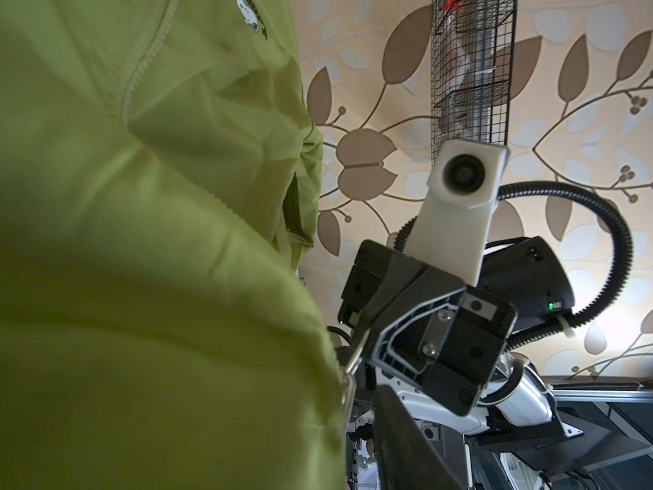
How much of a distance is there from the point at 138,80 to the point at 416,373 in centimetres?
20.0

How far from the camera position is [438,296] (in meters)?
0.14

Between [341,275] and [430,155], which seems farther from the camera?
[341,275]

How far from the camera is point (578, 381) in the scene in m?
0.71

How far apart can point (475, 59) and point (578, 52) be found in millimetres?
220

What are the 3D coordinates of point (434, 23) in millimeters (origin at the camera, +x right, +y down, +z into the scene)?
(207, -398, 531)

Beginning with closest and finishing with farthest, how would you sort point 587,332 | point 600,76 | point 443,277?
point 443,277 → point 600,76 → point 587,332

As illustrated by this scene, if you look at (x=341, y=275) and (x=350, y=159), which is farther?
(x=341, y=275)

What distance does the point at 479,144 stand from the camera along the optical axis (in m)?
0.16

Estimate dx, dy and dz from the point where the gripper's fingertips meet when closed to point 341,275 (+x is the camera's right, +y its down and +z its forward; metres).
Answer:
(0.043, 0.024, 0.615)

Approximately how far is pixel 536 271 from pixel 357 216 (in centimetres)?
47.1

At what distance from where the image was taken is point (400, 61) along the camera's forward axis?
587 millimetres

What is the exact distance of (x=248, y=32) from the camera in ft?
0.91

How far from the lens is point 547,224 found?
0.63 m

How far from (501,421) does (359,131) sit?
0.56m

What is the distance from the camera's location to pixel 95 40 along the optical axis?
107 mm

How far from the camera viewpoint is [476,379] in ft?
0.53

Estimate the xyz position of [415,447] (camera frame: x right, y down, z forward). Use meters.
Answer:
(0.021, 0.046, 0.067)

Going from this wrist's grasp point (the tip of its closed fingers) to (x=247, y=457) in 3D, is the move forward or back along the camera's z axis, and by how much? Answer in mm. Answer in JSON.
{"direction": "back", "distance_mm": 29}

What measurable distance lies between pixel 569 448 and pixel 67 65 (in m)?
0.95

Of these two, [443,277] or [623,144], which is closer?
[443,277]

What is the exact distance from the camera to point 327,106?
0.62m

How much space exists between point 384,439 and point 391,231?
61.8cm

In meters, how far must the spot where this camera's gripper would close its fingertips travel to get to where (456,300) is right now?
0.10

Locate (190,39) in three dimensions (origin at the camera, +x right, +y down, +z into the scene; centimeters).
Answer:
(-8.2, -11.6, 16.2)

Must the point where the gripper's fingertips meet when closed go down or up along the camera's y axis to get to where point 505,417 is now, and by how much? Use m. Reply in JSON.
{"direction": "down", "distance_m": 0.180}

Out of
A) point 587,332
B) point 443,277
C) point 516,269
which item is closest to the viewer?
point 443,277
